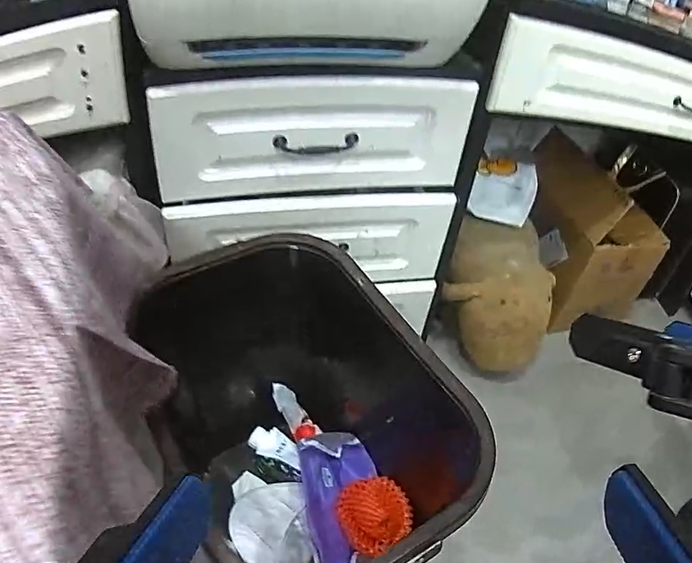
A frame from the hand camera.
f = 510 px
**distance from the point at x=346, y=182 to the point at x=234, y=450? I need it in inches.**
15.5 in

**depth from camera for the point at x=630, y=219
I need it in inches.**
41.2 in

**Quick one: depth of the point at x=621, y=248? I need it in inches.**
37.4 in

**Depth-wise, how much farther is the point at x=488, y=83 than the point at x=629, y=357? I need it in inches.**
19.2 in

**Is the point at x=346, y=182 more remote from the camera than the point at x=234, y=450? Write 1 for yes and 0 for no.**
1

**What is the true 3D distance from the point at x=524, y=17 to the point at x=630, y=219? I need it in inches.**
26.8 in

**The point at x=524, y=17 is how far from the camera? I need it in inches.**
22.3 in

